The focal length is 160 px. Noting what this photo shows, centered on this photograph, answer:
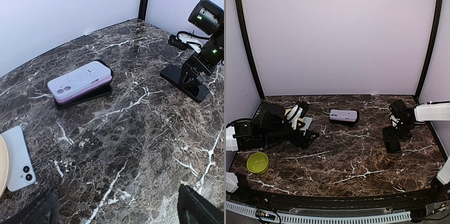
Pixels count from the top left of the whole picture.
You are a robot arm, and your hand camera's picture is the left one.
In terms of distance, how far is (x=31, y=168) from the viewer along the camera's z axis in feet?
0.915

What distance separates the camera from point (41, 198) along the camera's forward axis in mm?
76

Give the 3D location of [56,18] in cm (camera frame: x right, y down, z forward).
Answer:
(-20.4, -33.8, 49.2)

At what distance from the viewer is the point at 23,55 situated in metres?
0.495

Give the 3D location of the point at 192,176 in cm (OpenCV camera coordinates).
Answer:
(16.4, 13.2, 28.4)

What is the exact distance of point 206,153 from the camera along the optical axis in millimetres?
313

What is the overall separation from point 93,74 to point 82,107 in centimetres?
8.3

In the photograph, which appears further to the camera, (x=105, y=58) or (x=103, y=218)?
(x=105, y=58)

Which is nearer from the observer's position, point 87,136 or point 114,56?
point 87,136

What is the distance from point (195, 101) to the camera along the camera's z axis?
40.2 cm

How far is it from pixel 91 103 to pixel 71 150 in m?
0.126

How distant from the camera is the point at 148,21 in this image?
776 mm

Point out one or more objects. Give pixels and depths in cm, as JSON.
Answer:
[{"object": "white case", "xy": [80, 77], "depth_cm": 37.3}, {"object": "pale blue phone", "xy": [18, 158], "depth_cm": 28.8}]

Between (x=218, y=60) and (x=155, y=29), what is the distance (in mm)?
439

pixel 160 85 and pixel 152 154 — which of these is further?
pixel 160 85

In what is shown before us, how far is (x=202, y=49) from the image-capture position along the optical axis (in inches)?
12.97

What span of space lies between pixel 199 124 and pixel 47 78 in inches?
17.07

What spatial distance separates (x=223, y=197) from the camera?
0.821ft
